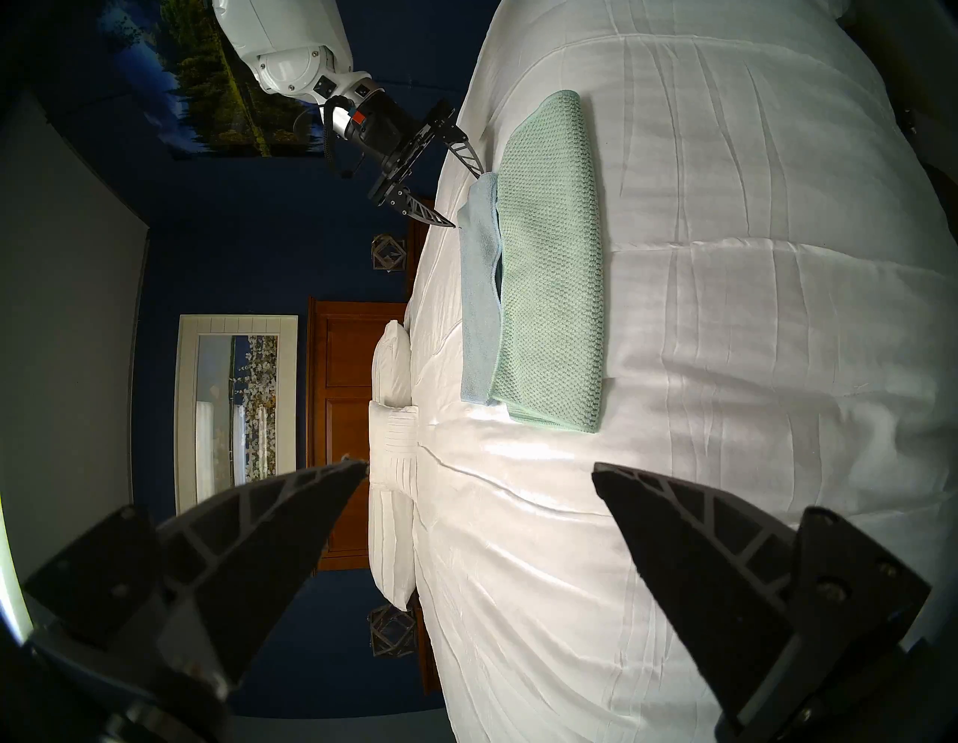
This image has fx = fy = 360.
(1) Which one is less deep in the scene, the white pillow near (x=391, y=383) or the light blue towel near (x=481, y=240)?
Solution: the light blue towel
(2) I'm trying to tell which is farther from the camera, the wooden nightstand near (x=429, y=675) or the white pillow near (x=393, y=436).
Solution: the wooden nightstand
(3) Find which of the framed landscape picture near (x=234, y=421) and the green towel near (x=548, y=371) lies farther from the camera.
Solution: the framed landscape picture
